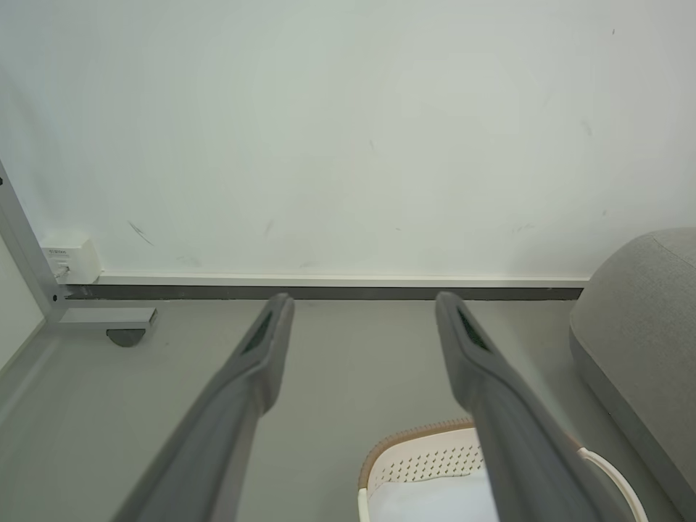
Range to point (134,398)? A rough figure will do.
24 inches

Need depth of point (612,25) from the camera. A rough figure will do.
23 inches

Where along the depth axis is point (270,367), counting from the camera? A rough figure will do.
3 inches

